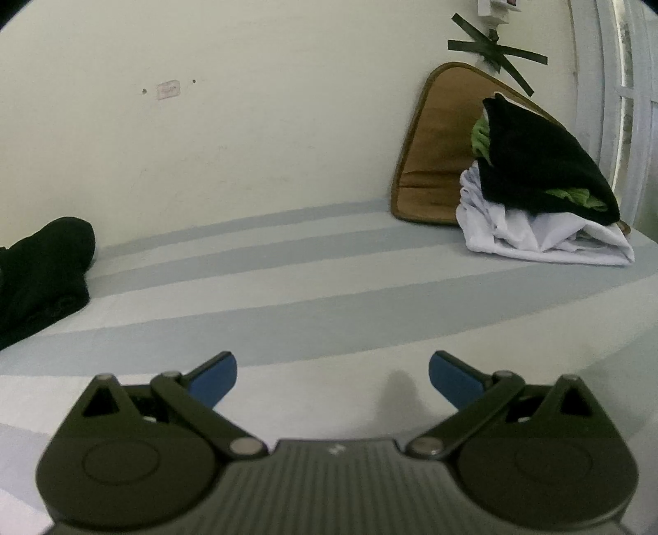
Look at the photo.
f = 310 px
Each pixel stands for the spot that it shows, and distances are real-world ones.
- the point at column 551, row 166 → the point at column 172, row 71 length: 19.2 inches
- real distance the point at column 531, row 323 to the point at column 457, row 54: 16.4 inches
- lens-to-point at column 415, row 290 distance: 9.6 inches
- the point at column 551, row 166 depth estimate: 9.7 inches
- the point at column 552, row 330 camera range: 7.3 inches
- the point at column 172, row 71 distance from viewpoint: 12.0 inches
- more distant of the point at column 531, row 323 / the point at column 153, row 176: The point at column 153, row 176
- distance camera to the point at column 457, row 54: 13.8 inches
